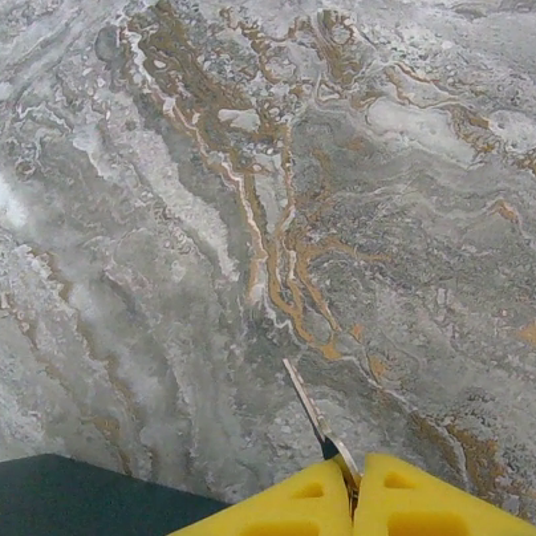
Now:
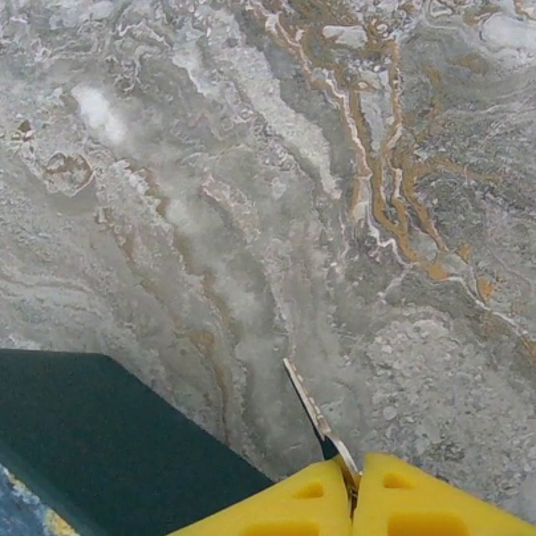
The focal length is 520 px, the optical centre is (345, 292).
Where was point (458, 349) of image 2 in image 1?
[353, 427]
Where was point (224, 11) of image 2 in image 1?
[123, 94]
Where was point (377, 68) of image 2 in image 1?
[270, 151]
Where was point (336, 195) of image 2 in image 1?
[234, 278]
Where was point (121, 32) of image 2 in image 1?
[21, 114]
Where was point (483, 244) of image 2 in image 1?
[374, 324]
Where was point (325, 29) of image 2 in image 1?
[221, 113]
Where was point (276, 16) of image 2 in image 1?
[173, 100]
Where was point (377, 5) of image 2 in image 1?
[269, 90]
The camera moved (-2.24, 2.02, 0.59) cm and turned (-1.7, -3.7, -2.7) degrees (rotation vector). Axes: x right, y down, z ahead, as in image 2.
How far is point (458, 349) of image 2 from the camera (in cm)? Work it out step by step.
Match in image 1: (353, 427)
Lens distortion: small
With the camera's turn undone = (353, 427) rotated by (1.7, 3.7, 2.7) degrees = (380, 412)
Disparity in x = 380 − 458 = -78 px
Pixels from centre = 380 − 345 = 35 px
Depth = (focal length × move right − pixels from centre × move ahead) / disparity = (520 × (-2.24) − 35 × 0.59) / (-78) = (-1164.8 − 20.65) / (-78) = -1185.45 / (-78) = 15.2 cm
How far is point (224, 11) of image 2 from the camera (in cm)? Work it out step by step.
Match in image 1: (123, 94)
Lens distortion: small
With the camera's turn undone = (123, 94) rotated by (1.7, 3.7, 2.7) degrees = (169, 72)
Disparity in y = 72 − 11 = 61 px
Pixels from centre = 72 − 292 = -220 px
Depth = (focal length × move down − pixels from centre × move ahead) / disparity = (520 × 2.02 − (-220) × 0.59) / 61 = (1050.4 − (-129.8)) / 61 = 1180.2 / 61 = 19.3 cm
